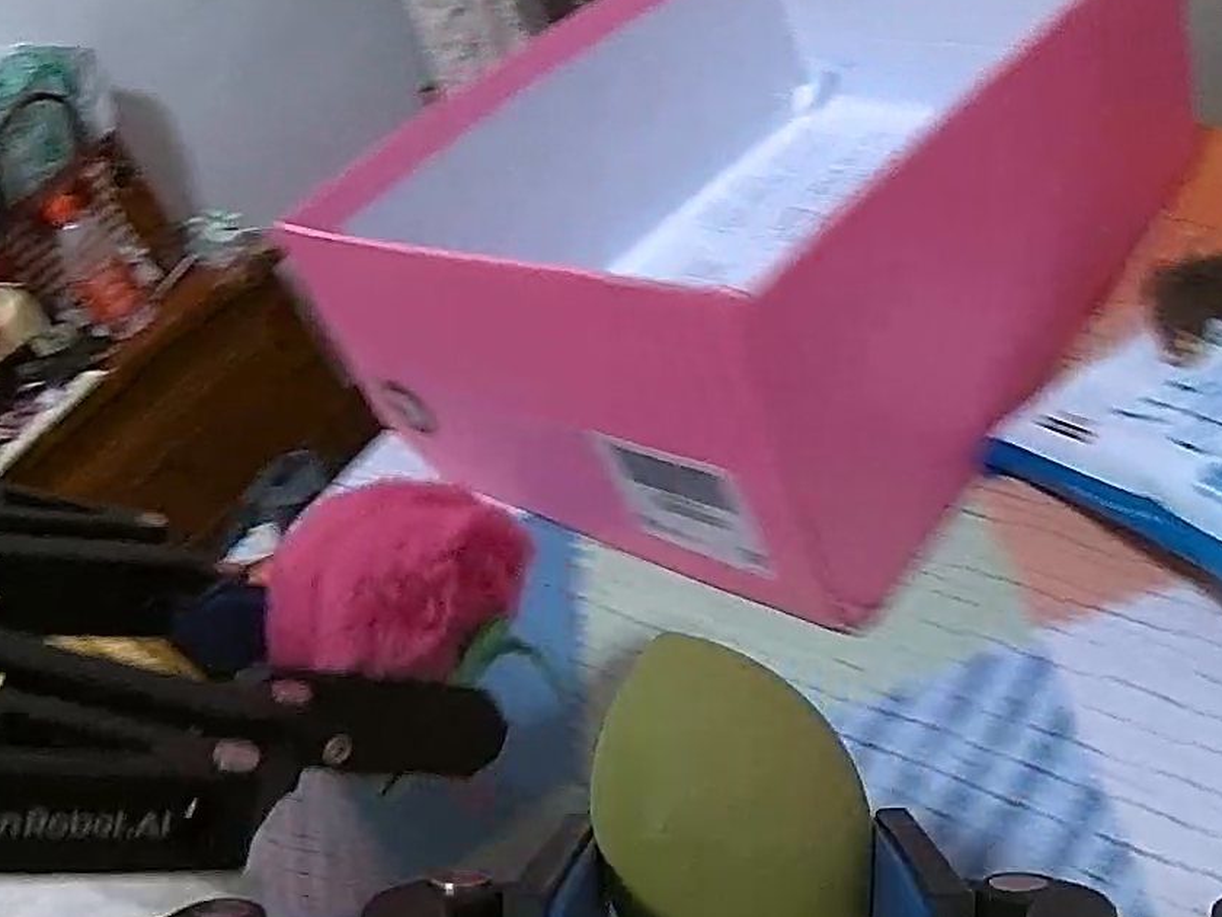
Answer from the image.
Which way, left or right in the image, would the olive-green egg-shaped sponge be shoved if the pompom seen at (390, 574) were pushed straight into it?
right
If I'm facing the camera, should I look to my left or right of the olive-green egg-shaped sponge to find the pompom?
right
Adding atmospheric haze in post, where far objects fade toward gray, which of the olive-green egg-shaped sponge or the pompom would keep more of its original color?
the olive-green egg-shaped sponge
Scanning the photo from top to bottom, do you reach the olive-green egg-shaped sponge after the pompom?
yes
